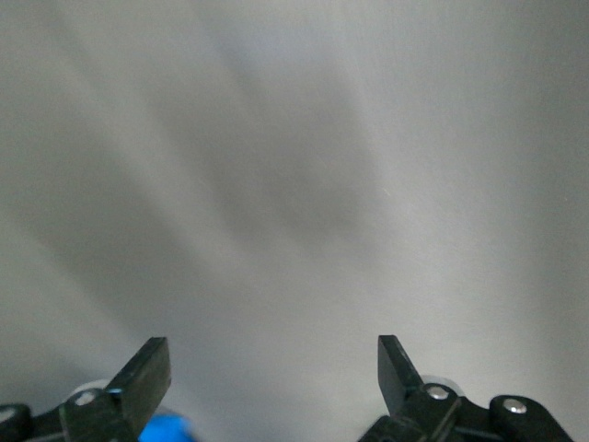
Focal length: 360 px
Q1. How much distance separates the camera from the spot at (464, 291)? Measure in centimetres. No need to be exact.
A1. 31

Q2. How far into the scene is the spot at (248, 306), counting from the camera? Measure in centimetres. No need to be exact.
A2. 33

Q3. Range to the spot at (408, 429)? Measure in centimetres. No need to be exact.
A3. 8

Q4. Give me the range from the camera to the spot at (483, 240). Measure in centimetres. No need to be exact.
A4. 29

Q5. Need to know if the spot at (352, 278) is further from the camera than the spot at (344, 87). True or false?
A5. True

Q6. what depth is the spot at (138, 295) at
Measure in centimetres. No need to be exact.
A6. 33

